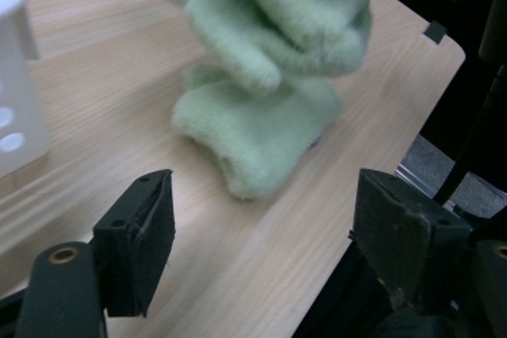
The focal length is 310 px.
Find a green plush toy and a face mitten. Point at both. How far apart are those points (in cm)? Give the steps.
Green plush toy: at (257, 107), depth ≈ 16.2 cm
Face mitten: at (254, 131), depth ≈ 15.3 cm
Gap in the image plane ≈ 1.4 cm
Depth gap = 16.2 - 15.3 = 0.9 cm
Straight-line distance = √(gap in the image plane² + depth gap²) = √(1.4² + 0.9²) = 1.7 cm
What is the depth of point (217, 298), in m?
0.133
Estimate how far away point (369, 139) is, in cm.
21.9
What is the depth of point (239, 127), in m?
0.149
